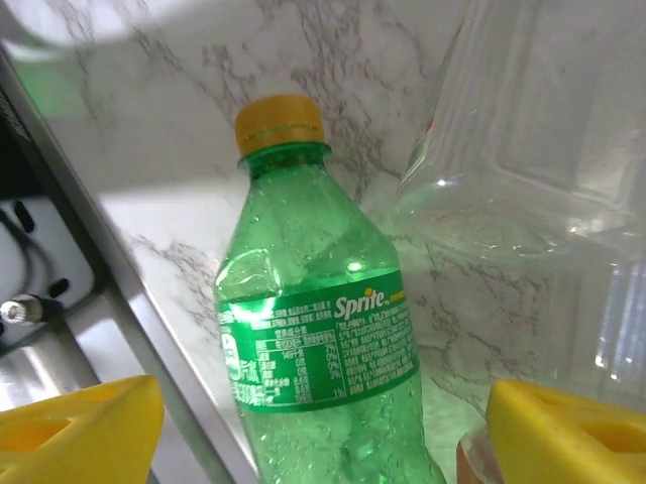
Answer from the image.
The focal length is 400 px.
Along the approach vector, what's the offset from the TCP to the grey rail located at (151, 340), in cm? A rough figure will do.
Along where the gripper points, the separation between its tips and the grey rail located at (151, 340) is 7 centimetres.
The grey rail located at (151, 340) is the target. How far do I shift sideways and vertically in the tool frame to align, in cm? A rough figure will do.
The alignment correction needed for the grey rail located at (151, 340) in the gripper's own frame is 8 centimetres left and 4 centimetres down.
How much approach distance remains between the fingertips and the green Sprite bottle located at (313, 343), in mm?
The approach depth from the fingertips to the green Sprite bottle located at (313, 343) is about 14 millimetres.
